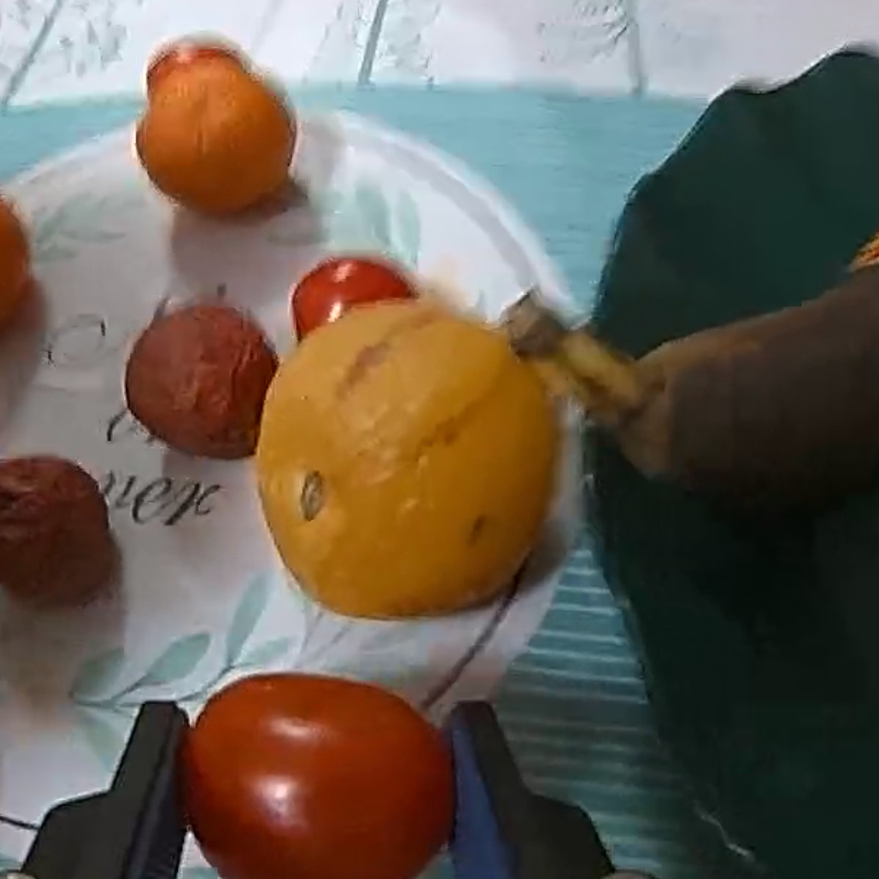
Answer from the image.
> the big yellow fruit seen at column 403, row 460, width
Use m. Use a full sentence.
Width-wise, the big yellow fruit seen at column 403, row 460 comes in at 0.05 m.
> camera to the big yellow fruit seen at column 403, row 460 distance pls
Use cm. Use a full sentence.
Along the camera's viewing axis, the big yellow fruit seen at column 403, row 460 is 13 cm out.
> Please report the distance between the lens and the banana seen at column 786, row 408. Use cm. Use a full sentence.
The estimated depth of the banana seen at column 786, row 408 from the camera is 13 cm.
